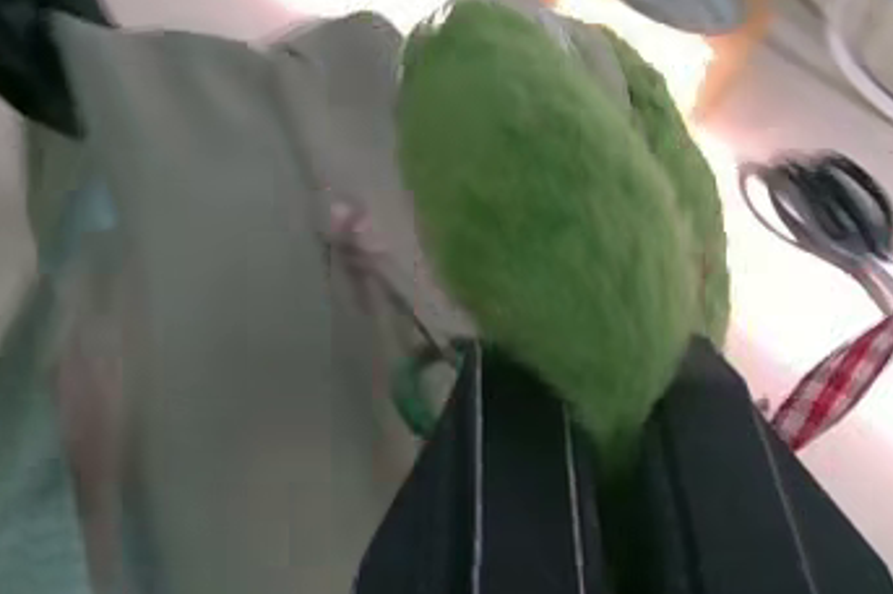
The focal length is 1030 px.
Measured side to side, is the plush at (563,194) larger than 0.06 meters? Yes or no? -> No.
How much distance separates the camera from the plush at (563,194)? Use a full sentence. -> The estimated depth of the plush at (563,194) from the camera is 74 millimeters.
